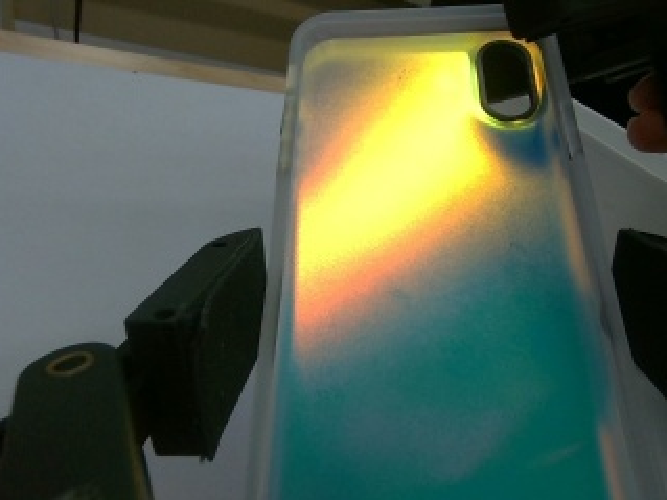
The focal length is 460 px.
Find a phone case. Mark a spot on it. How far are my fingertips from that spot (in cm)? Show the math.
Where the fingertips would meet: at (431, 259), depth: about 11.2 cm
Phone case: at (435, 398), depth: about 7.8 cm
Ahead = object depth - fingertip depth = 7.8 - 11.2 = -3.4 cm
Right of the fingertips: about -0.2 cm
Down from the fingertips: about 2.3 cm
Straight-line distance = sqrt(ahead^2 + right^2 + down^2) = sqrt((-3.4)^2 + (-0.2)^2 + 2.3^2) = 4.1 cm
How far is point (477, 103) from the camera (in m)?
0.104
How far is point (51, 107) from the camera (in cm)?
25.2
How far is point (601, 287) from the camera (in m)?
0.086
